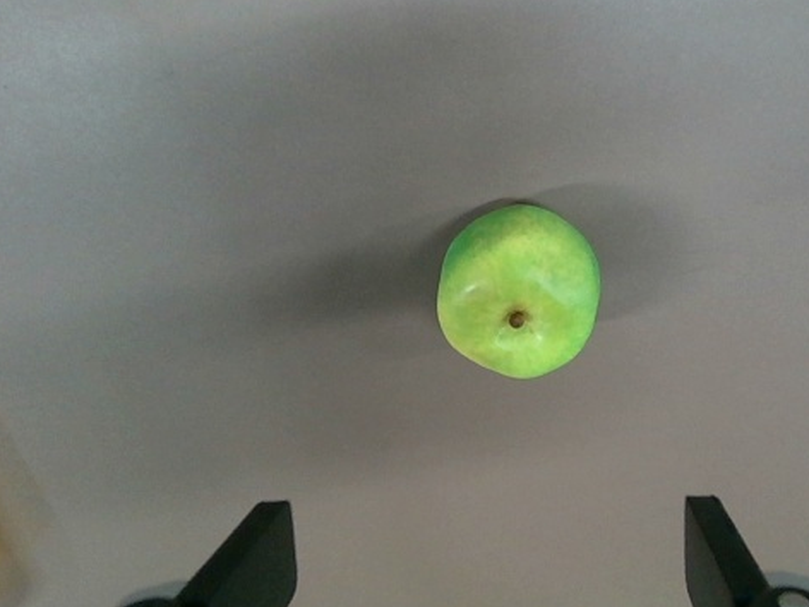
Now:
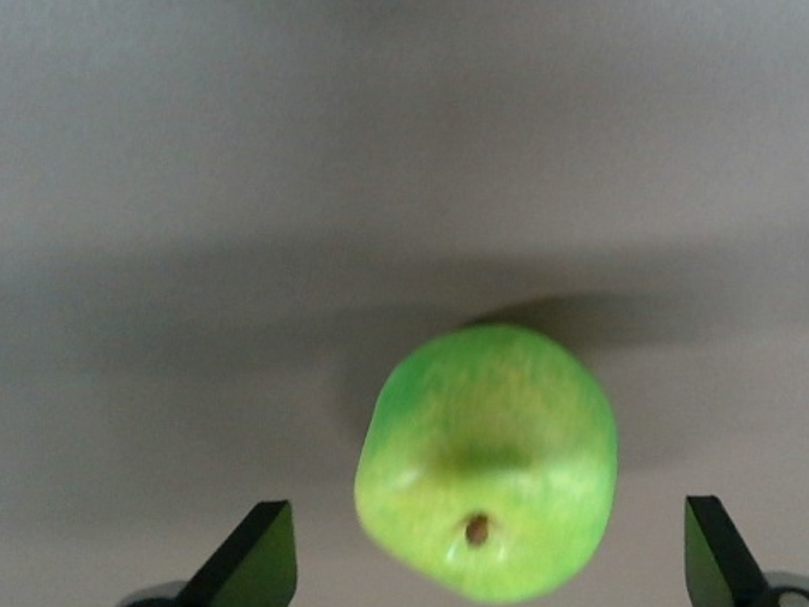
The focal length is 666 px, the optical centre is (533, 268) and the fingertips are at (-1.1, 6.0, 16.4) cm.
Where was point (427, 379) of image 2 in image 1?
[475, 233]
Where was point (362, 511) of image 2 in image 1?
[442, 315]
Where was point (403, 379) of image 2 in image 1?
[460, 239]
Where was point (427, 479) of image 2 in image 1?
[483, 287]
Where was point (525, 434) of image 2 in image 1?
[540, 255]
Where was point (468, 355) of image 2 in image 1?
[498, 218]
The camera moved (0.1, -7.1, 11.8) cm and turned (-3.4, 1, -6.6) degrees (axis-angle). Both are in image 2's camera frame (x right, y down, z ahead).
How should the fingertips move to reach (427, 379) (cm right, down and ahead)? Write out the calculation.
In image 1: (475, 233)
Lens distortion: small
Without the rotation = (475, 233) rotated by (3.4, -1, 6.6) degrees = (470, 186)
Parallax in y = 186 − 379 = -193 px
Pixels from centre = 186 − 268 = -82 px
Depth = (focal length × move down − pixels from centre × move ahead) / parallax = (666 × (-7.1) − (-82) × 11.8) / (-193) = (-4728.6 − (-967.6)) / (-193) = -3761 / (-193) = 19.5 cm
Right of the camera = (x − centre x) × depth / focal length = (427 − 533) × 19.5 / 666 = -3.1 cm
Down from the camera = (y − centre y) × depth / focal length = (379 − 268) × 19.5 / 666 = 3.2 cm
Offset = (right, down, depth) − fingertips = (-3.1, 3.2, 19.5) − (-1.1, 6.0, 16.4) = (-2.0, -2.8, 3.1) cm
Between the fingers? no
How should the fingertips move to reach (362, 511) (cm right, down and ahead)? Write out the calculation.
In image 1: (442, 315)
Lens distortion: small
Without the rotation = (442, 315) rotated by (3.4, -1, 6.6) degrees = (428, 264)
Parallax in y = 264 − 511 = -247 px
Pixels from centre = 264 − 268 = -4 px
Depth = (focal length × move down − pixels from centre × move ahead) / parallax = (666 × (-7.1) − (-4) × 11.8) / (-247) = (-4728.6 − (-47.2)) / (-247) = -4681.4 / (-247) = 19.0 cm
Right of the camera = (x − centre x) × depth / focal length = (362 − 533) × 19.0 / 666 = -4.9 cm
Down from the camera = (y − centre y) × depth / focal length = (511 − 268) × 19.0 / 666 = 6.9 cm
Offset = (right, down, depth) − fingertips = (-4.9, 6.9, 19.0) − (-1.1, 6.0, 16.4) = (-3.8, 0.9, 2.6) cm
Between the fingers? no
